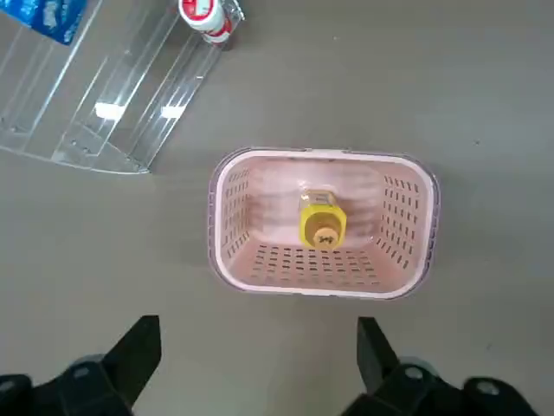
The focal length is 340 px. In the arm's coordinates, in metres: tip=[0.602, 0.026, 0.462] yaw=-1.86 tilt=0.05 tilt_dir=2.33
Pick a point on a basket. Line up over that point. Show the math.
Basket: at (227, 260)
Going straight down, the gripper lands at: (284, 197)
Offset right in the picture ≈ -0.078 m
Offset up in the picture ≈ -0.069 m
Picture right, in the arm's axes = (cos(yaw), sin(yaw)) = (cos(-1.86), sin(-1.86)) = (-0.285, -0.958)
Picture up, in the arm's axes = (-sin(yaw), cos(yaw)) = (0.958, -0.285)
Move = offset right · picture right + offset up · picture up = -0.078 · (-0.285, -0.958) + (-0.069) · (0.958, -0.285) = (-0.044, 0.094) m
New position = tip + move = (0.602, 0.026) + (-0.044, 0.094) = (0.558, 0.120) m
Distance to move = √((-0.044)² + 0.094²) = 0.104 m
Lined up before moving (within 0.02 m)? 0.104 ≥ 0.02, so no
